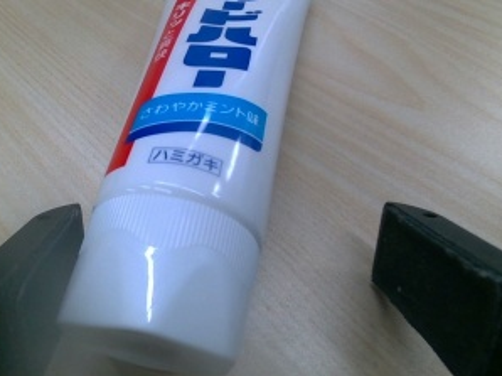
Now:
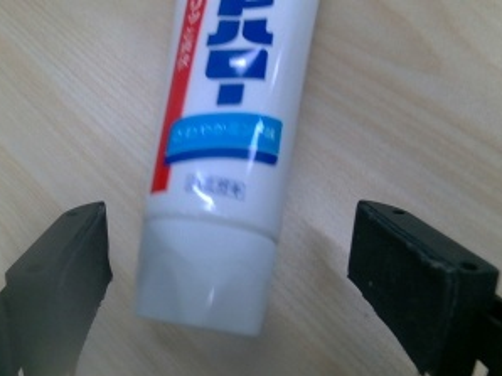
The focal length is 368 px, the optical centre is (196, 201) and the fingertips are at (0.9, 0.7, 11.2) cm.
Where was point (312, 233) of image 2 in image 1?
[303, 261]
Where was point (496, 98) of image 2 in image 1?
[483, 133]
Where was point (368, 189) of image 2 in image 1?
[362, 214]
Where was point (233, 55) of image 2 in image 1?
[215, 50]
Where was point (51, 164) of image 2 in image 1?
out of view
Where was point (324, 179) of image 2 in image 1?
[313, 202]
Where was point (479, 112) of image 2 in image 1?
[469, 144]
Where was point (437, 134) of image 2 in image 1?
[430, 162]
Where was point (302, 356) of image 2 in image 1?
out of view
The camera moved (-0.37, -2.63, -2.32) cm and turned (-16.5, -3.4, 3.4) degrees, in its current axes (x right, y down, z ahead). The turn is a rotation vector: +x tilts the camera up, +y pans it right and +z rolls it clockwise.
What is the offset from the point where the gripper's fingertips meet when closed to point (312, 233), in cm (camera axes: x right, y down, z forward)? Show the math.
Match in image 1: (303, 261)
Lens distortion: small
Without the rotation = (303, 261) rotated by (16.5, 3.4, -3.4) degrees = (327, 147)
Disparity in y = 147 - 233 = -86 px
Pixels from centre = 147 - 201 = -54 px
Depth = (focal length · move down - pixels from centre · move ahead) / disparity = (368 · (-2.63) - (-54) · (-2.32)) / (-86) = (-967.84 - 125.28) / (-86) = -1093.12 / (-86) = 12.7 cm
Right of the camera = (x - centre x) · depth / focal length = (312 - 196) · 12.7 / 368 = 4.0 cm
Down from the camera = (y - centre y) · depth / focal length = (233 - 201) · 12.7 / 368 = 1.1 cm
Offset = (right, down, depth) - fingertips = (4.0, 1.1, 12.7) - (0.9, 0.7, 11.2) = (3.1, 0.4, 1.5) cm
If I closed now, would that point be between the fingertips? maybe
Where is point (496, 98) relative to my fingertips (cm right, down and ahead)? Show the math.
Match in image 1: (483, 133)
Lens distortion: small
Without the rotation = (483, 133) rotated by (16.5, 3.4, -3.4) degrees = (548, -15)
Disparity in y = -15 - 98 = -113 px
Pixels from centre = -15 - 201 = -216 px
Depth = (focal length · move down - pixels from centre · move ahead) / disparity = (368 · (-2.63) - (-216) · (-2.32)) / (-113) = (-967.84 - 501.12) / (-113) = -1468.96 / (-113) = 13.0 cm
Right of the camera = (x - centre x) · depth / focal length = (496 - 196) · 13.0 / 368 = 10.6 cm
Down from the camera = (y - centre y) · depth / focal length = (98 - 201) · 13.0 / 368 = -3.6 cm
Offset = (right, down, depth) - fingertips = (10.6, -3.6, 13.0) - (0.9, 0.7, 11.2) = (9.7, -4.3, 1.8) cm
If I closed now, would that point be between the fingertips? no
